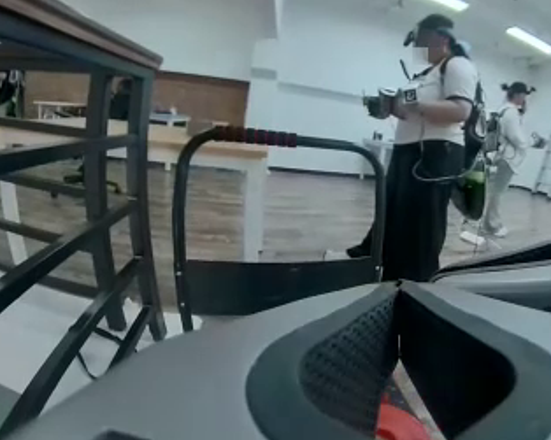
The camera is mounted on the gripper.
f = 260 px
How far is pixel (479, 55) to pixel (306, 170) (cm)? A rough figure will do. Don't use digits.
four hundred nine centimetres
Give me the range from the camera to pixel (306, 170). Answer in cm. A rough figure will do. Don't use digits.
four hundred forty-seven centimetres
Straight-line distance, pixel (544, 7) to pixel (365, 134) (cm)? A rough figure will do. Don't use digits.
three hundred eighty centimetres
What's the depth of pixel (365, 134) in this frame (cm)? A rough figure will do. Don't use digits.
four hundred nineteen centimetres
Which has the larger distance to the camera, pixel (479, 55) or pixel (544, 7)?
pixel (479, 55)
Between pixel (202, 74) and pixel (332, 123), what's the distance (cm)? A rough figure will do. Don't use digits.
two hundred twenty-two centimetres
